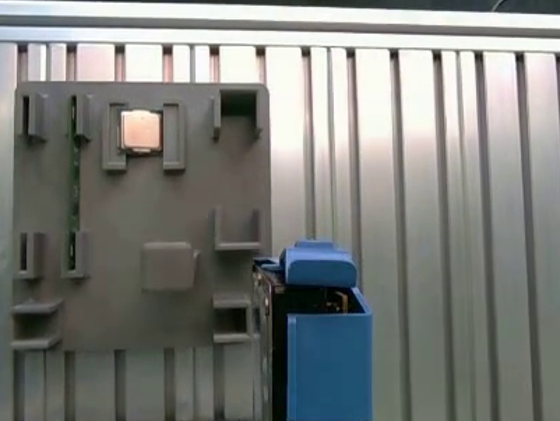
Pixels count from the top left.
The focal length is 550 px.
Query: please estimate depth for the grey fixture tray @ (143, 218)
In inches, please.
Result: 17.6 inches
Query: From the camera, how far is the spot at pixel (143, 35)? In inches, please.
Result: 18.2 inches
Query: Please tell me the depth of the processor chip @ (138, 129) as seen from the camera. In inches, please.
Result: 17.4 inches
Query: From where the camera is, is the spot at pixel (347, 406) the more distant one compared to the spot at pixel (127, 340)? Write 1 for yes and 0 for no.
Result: 0
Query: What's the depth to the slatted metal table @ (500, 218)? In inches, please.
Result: 19.3 inches
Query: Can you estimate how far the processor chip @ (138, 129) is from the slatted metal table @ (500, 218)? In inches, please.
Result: 12.6 inches
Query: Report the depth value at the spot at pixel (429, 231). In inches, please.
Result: 19.0 inches
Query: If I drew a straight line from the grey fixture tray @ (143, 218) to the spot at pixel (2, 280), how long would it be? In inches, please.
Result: 4.8 inches
